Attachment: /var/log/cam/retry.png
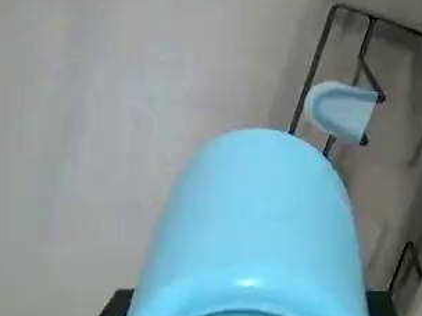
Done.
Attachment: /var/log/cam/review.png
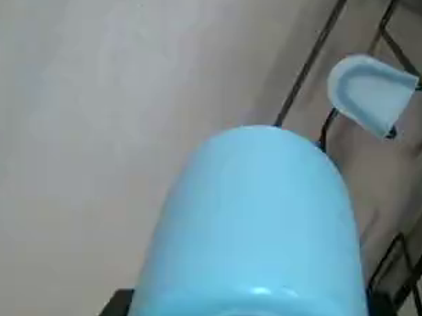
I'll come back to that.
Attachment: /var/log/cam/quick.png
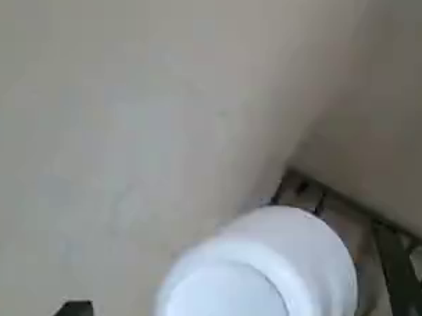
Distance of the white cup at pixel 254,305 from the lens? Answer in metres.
The depth is 0.181 m.
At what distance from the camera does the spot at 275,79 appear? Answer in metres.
I'd estimate 0.326 m.
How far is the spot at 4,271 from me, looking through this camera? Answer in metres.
It's 0.380 m away.
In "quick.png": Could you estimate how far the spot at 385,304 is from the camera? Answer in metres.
The camera is 0.335 m from the spot at 385,304.
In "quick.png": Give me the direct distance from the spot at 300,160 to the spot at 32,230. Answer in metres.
I'd say 0.181 m.
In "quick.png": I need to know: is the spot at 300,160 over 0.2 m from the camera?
yes
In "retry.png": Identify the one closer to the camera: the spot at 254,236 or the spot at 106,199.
The spot at 254,236 is nearer.
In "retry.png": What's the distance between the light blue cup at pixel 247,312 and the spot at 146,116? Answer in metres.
I'd say 0.275 m.
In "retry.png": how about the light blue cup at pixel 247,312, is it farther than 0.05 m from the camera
yes
